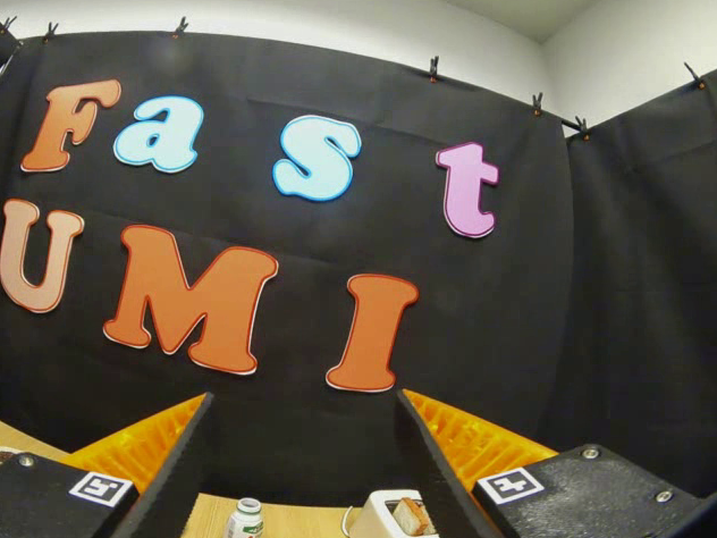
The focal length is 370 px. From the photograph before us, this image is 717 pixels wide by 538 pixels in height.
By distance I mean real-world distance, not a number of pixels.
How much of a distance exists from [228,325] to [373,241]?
1.221ft

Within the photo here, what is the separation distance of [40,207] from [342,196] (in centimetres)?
75.0

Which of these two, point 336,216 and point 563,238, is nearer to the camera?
point 336,216

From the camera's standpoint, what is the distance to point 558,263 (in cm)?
91.8

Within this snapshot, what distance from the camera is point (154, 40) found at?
692 mm

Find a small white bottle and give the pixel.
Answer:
(243, 529)

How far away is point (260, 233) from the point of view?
74.0cm

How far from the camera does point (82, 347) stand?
0.64 m

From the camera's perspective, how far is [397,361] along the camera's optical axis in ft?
2.55

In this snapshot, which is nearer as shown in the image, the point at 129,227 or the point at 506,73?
the point at 129,227

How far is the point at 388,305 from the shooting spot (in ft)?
2.57

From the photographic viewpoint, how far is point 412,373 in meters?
0.78

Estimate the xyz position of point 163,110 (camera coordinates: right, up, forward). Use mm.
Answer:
(-453, 422, 690)

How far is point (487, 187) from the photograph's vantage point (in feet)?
2.93

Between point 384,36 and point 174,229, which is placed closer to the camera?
point 174,229

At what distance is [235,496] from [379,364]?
1.672 ft

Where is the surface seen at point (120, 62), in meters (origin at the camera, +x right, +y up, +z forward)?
(-0.624, 0.624, 0.664)

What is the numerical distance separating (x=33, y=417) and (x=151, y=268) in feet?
2.11
